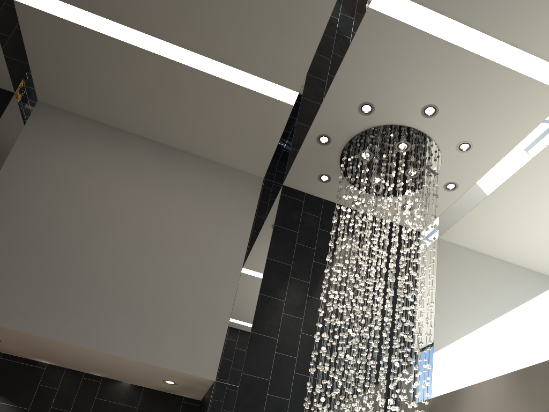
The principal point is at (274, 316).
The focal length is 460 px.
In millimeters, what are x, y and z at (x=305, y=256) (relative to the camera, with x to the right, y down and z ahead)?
(437, -864, 6558)

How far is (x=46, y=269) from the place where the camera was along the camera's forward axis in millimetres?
5486

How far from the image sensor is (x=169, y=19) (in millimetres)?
4854

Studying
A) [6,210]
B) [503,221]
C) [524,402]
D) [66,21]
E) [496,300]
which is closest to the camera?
[524,402]

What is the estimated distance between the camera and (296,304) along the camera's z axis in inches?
246

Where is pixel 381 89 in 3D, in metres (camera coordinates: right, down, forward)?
(1.20, -2.54, 5.15)

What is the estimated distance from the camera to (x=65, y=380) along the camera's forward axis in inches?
249

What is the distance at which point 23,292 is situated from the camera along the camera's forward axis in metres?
5.32

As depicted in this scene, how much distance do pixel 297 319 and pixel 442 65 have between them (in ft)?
10.8

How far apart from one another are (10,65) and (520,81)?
5965mm

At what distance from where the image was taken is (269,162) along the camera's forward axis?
256 inches

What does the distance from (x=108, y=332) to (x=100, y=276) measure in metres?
0.72

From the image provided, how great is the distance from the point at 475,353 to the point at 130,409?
198 inches

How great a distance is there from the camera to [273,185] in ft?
22.4

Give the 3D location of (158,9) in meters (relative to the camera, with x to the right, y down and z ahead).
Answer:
(-1.20, -3.17, 4.78)

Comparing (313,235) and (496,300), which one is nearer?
(313,235)

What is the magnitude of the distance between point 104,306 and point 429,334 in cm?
376

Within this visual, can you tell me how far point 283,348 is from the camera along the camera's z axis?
5969 millimetres

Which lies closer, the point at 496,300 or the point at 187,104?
the point at 187,104

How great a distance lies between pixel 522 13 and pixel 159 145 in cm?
454

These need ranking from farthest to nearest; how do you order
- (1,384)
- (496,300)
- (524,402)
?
(496,300) > (1,384) > (524,402)

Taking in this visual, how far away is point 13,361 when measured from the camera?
6221 mm
